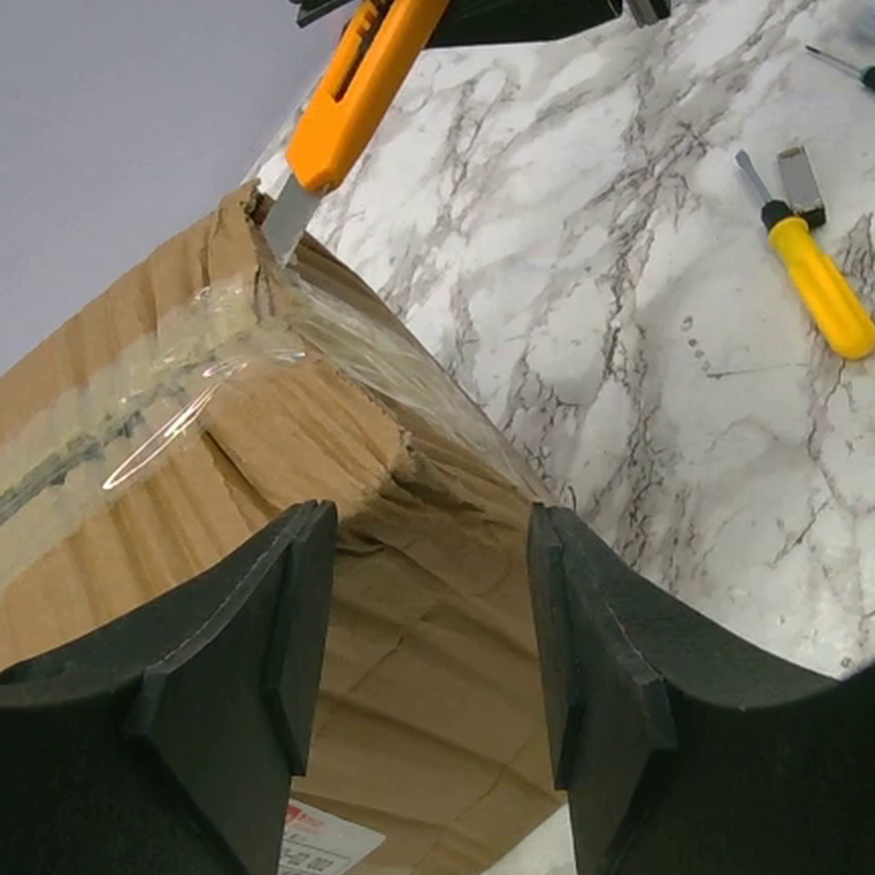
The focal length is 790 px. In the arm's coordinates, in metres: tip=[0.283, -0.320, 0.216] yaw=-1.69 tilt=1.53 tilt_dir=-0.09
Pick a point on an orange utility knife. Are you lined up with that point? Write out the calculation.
Orange utility knife: pixel (391, 27)
Where the gripper would land if lowered vertically: (685, 769)
Error right in the picture ≈ -0.003 m
Error up in the picture ≈ 0.145 m
Picture right, in the arm's axes = (cos(yaw), sin(yaw)) = (cos(-1.69), sin(-1.69)) = (-0.119, -0.993)
Picture up, in the arm's axes = (-sin(yaw), cos(yaw)) = (0.993, -0.119)
Move = error right × picture right + error up × picture up = -0.003 × (-0.119, -0.993) + 0.145 × (0.993, -0.119) = (0.144, -0.014) m
Goal = tip + move = (0.283, -0.320) + (0.144, -0.014) = (0.427, -0.334) m
Length of the move = √(0.144² + (-0.014)²) = 0.145 m
Lined up (within 0.02 m)? 0.145 ≥ 0.02, so no
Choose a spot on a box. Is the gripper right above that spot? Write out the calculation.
Box: pixel (225, 391)
Where the gripper would land if lowered vertically: (685, 769)
Error right in the picture ≈ -0.048 m
Error up in the picture ≈ 0.042 m
Picture right, in the arm's axes = (cos(yaw), sin(yaw)) = (cos(-1.69), sin(-1.69)) = (-0.119, -0.993)
Picture up, in the arm's axes = (-sin(yaw), cos(yaw)) = (0.993, -0.119)
Move = error right × picture right + error up × picture up = -0.048 × (-0.119, -0.993) + 0.042 × (0.993, -0.119) = (0.047, 0.043) m
Goal = tip + move = (0.283, -0.320) + (0.047, 0.043) = (0.330, -0.277) m
Length of the move = √(0.047² + 0.043²) = 0.064 m
Lined up (within 0.02 m)? 0.064 ≥ 0.02, so no
